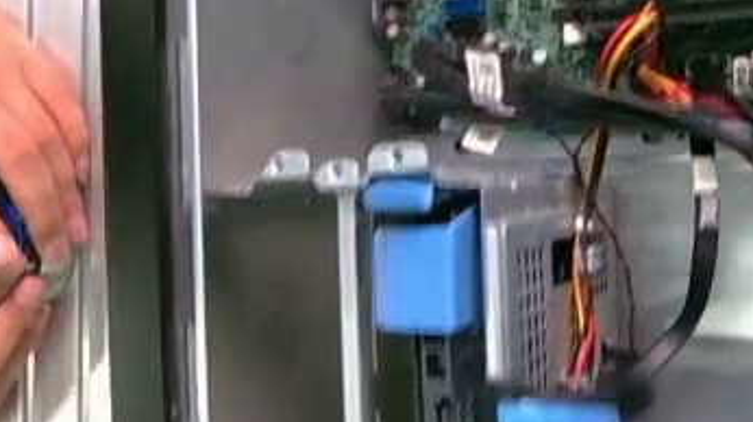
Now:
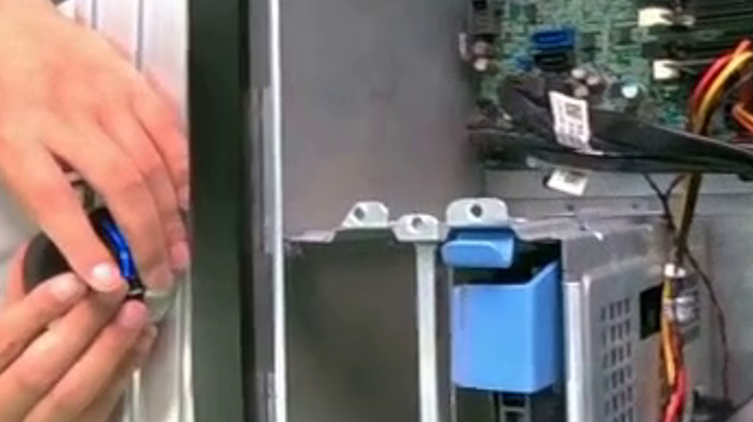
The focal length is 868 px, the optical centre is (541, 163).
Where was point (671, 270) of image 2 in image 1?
[581, 223]
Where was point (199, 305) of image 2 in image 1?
[115, 260]
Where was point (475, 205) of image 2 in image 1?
[396, 150]
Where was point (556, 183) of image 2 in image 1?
[469, 142]
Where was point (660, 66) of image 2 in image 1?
[569, 29]
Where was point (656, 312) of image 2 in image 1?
[566, 263]
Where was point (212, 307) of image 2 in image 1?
[129, 259]
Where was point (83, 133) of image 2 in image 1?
out of view
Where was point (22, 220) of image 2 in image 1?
out of view
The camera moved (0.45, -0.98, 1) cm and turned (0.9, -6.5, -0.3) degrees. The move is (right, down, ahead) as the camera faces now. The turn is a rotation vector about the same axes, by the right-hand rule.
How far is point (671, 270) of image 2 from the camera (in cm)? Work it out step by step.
Same point in image 1: (581, 223)
Lens distortion: small
Corrected for the turn = (581, 223) rotated by (-0.9, 6.5, 0.3) degrees = (680, 238)
Disparity in y = 238 − 270 = -32 px
Pixels from centre = 238 − 163 = 75 px
Depth = (focal length × move down − pixels from centre × move ahead) / disparity = (868 × (-0.98) − 75 × 1) / (-32) = (-850.64 − 75) / (-32) = -925.64 / (-32) = 28.9 cm
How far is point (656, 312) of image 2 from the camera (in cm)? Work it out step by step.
Same point in image 1: (566, 263)
Lens distortion: small
Corrected for the turn = (566, 263) rotated by (-0.9, 6.5, 0.3) degrees = (665, 278)
Disparity in y = 278 − 312 = -34 px
Pixels from centre = 278 − 163 = 115 px
Depth = (focal length × move down − pixels from centre × move ahead) / disparity = (868 × (-0.98) − 115 × 1) / (-34) = (-850.64 − 115) / (-34) = -965.64 / (-34) = 28.4 cm
